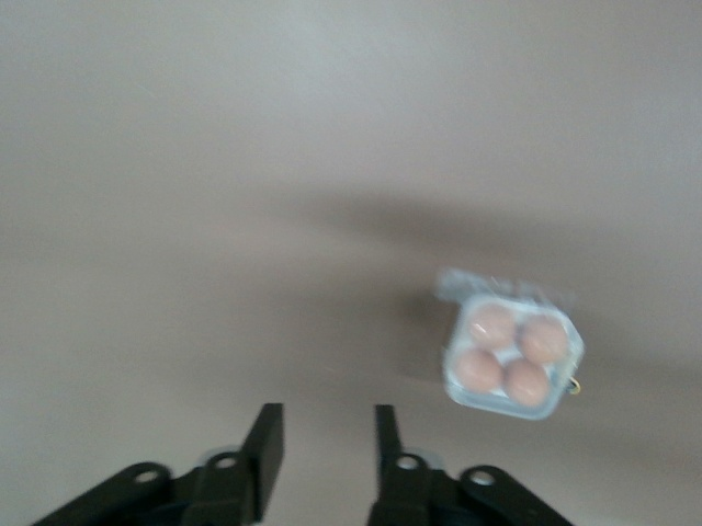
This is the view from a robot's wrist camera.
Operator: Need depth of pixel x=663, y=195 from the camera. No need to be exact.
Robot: About 0.37 m.
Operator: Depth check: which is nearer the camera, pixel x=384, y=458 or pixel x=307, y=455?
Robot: Pixel x=384, y=458.
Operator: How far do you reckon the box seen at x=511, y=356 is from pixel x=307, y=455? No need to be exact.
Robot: About 0.25 m.
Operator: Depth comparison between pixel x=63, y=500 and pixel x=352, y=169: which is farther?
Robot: Pixel x=63, y=500.
